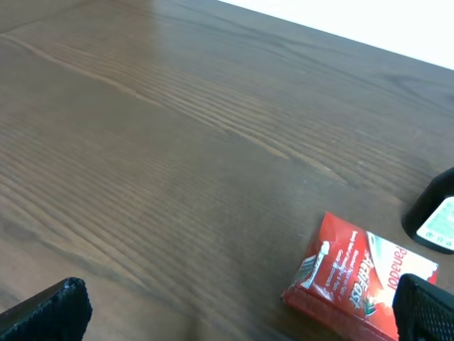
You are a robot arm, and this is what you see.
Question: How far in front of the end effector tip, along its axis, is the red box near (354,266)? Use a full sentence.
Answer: The fingertips would draw even with the red box near (354,266) after a forward move of 9.7 cm.

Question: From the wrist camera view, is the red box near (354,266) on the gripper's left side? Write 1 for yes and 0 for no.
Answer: 0

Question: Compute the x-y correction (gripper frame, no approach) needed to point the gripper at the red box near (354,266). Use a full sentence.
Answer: In the gripper's own frame, pointing the fingers straight at the red box near (354,266) calls for a shift of 8.1 cm right and 7.5 cm down.

